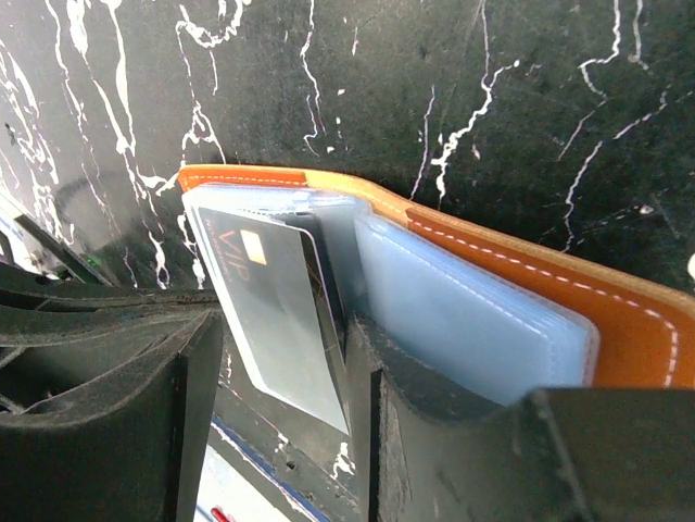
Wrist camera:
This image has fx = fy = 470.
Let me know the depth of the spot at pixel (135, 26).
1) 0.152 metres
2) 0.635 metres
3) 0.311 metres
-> 1
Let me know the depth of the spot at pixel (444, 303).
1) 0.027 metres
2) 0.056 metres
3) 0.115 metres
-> 3
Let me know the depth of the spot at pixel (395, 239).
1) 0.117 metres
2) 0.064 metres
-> 1
